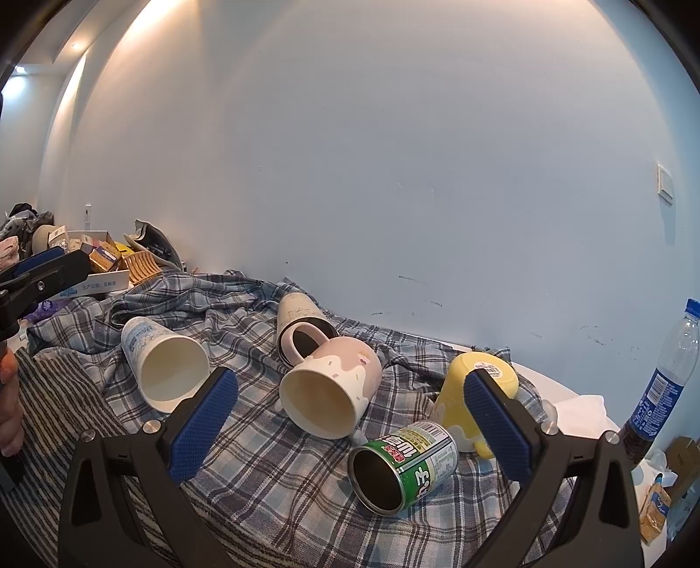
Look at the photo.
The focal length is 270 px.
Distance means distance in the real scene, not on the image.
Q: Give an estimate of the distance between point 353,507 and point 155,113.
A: 110.4 centimeters.
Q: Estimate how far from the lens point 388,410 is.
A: 30.3 centimeters.
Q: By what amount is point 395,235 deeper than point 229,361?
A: 16.7 centimeters.
